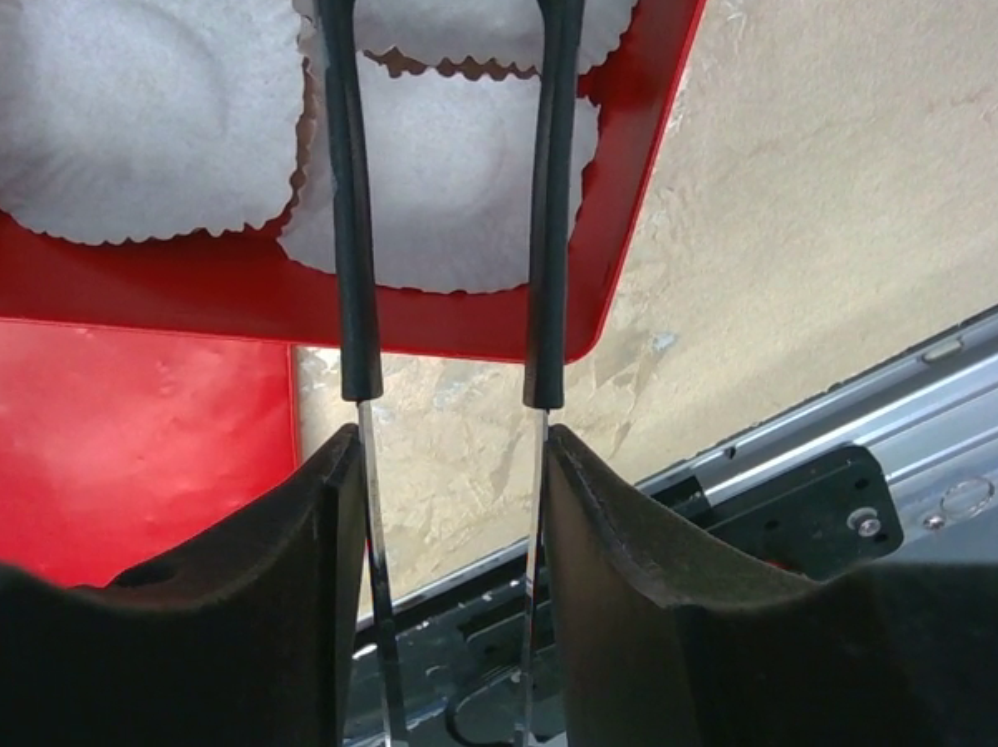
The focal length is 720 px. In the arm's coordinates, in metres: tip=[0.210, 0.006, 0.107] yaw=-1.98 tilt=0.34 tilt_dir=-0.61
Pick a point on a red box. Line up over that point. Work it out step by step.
Red box: pixel (208, 286)
Going straight down, the gripper lands at: (446, 335)
Gap right in the image ~ -0.063 m
Gap up in the image ~ 0.009 m
Image right, in the arm's axes = (cos(yaw), sin(yaw)) = (cos(-1.98), sin(-1.98)) = (-0.398, -0.917)
Image up, in the arm's axes = (-sin(yaw), cos(yaw)) = (0.917, -0.398)
Move = gap right * image right + gap up * image up = -0.063 * (-0.398, -0.917) + 0.009 * (0.917, -0.398) = (0.033, 0.054) m
Goal = tip + move = (0.210, 0.006) + (0.033, 0.054) = (0.243, 0.060) m
Length of the move = sqrt(0.033**2 + 0.054**2) = 0.063 m
Lined up already (within 0.02 m)? 0.063 >= 0.02, so no
